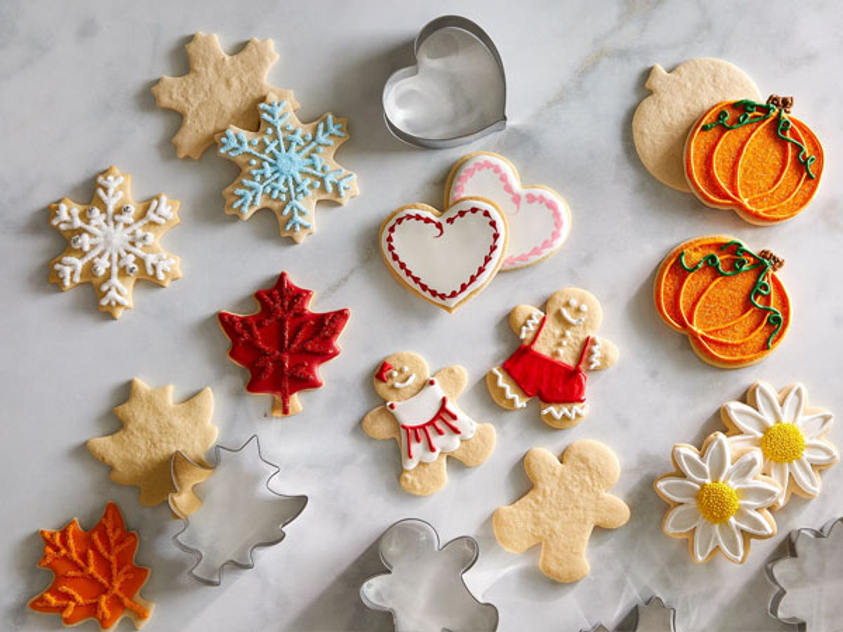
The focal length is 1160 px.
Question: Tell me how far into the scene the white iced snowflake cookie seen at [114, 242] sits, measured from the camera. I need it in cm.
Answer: 65.7 centimetres

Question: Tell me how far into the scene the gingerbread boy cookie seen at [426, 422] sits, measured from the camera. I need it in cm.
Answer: 65.8 centimetres

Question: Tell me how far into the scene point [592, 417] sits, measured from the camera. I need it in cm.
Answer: 66.6 centimetres

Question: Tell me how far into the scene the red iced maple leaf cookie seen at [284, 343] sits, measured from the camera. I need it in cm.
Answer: 65.5 centimetres

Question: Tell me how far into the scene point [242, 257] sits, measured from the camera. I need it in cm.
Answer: 66.4 centimetres

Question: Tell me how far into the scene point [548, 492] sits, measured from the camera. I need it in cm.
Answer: 65.9 centimetres

